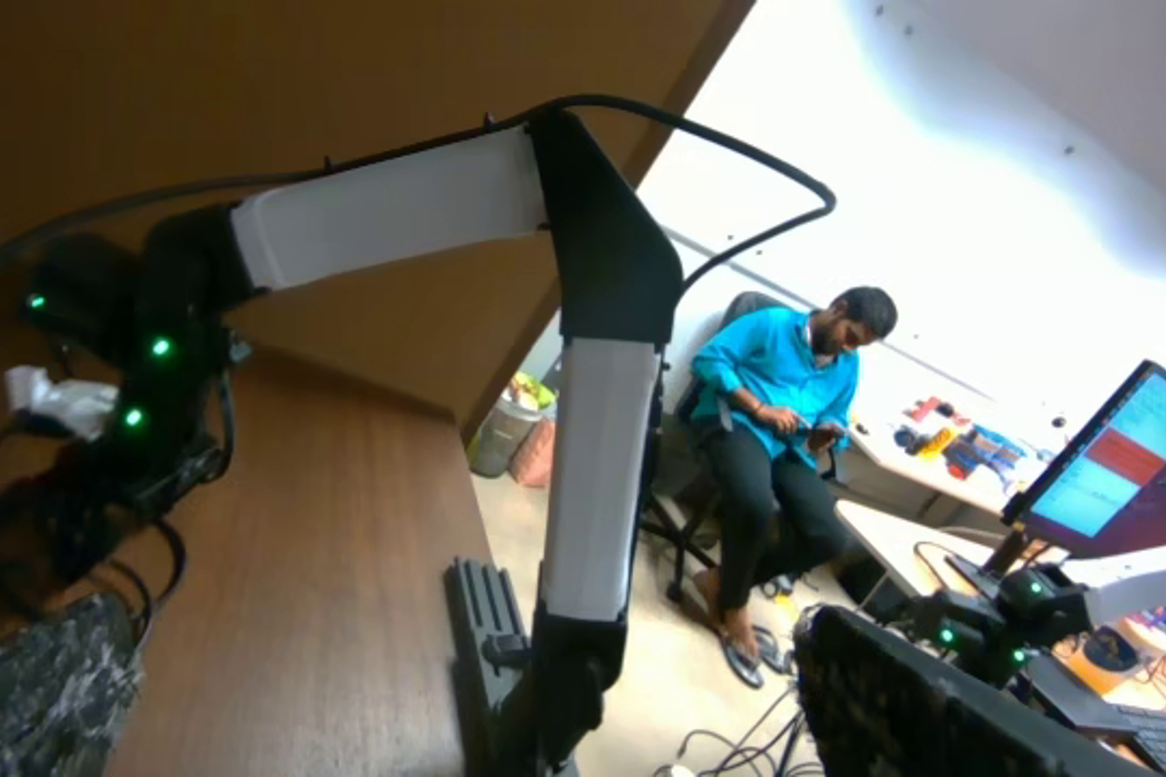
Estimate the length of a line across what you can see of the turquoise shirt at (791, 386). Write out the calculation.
True size: about 56.5 cm
Edge pixels: (707, 343), (847, 415)
Apparent size = sqrt((847 - 707)^2 + (415 - 343)^2) = 157 px
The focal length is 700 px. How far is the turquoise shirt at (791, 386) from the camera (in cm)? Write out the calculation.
Distance from the camera = focal length * true size / apparent size = 700 * 56.5 / 157 = 251.9 cm
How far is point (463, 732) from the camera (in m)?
0.554
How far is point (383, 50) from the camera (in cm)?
78.5
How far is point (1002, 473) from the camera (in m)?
2.883
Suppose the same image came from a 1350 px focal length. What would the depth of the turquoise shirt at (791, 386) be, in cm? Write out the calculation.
Distance from the camera = focal length * true size / apparent size = 1350 * 56.5 / 157 = 485.8 cm
